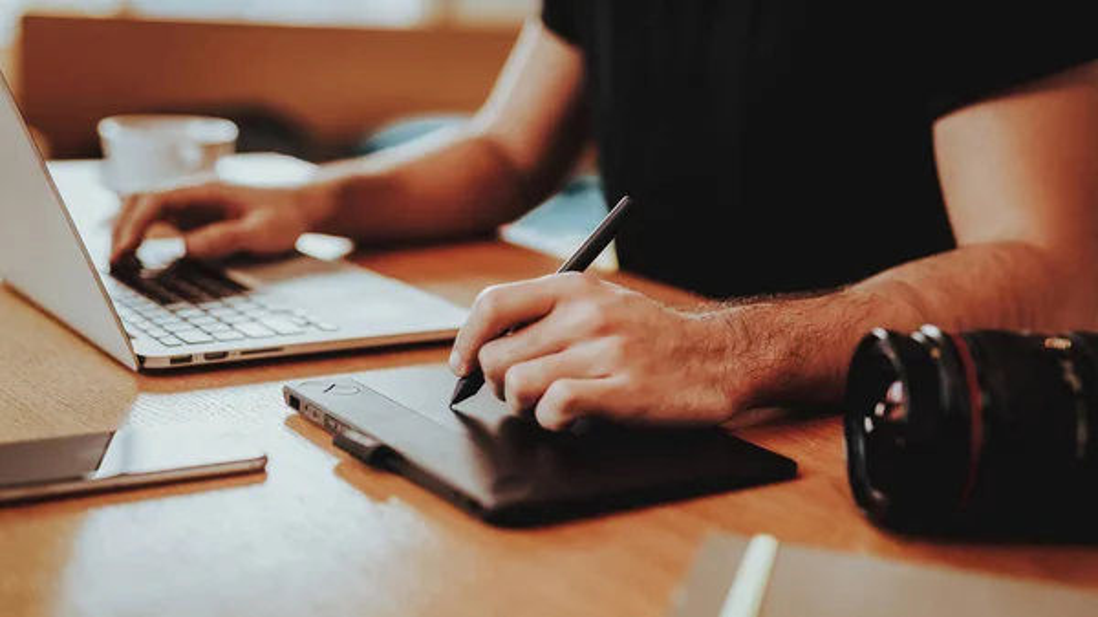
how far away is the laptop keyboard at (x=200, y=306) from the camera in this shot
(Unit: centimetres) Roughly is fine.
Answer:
Around 103 centimetres.
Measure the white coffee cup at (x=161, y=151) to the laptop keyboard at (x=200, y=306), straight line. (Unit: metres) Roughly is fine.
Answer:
I get 0.36 metres.
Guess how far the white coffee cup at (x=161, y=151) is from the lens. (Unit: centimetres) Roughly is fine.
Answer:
137 centimetres or so.
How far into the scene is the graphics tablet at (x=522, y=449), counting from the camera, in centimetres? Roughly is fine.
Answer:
The depth is 82 centimetres.
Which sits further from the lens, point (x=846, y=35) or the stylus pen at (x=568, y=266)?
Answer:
My answer is point (x=846, y=35).
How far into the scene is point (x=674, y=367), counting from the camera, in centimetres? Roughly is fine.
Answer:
The depth is 86 centimetres.
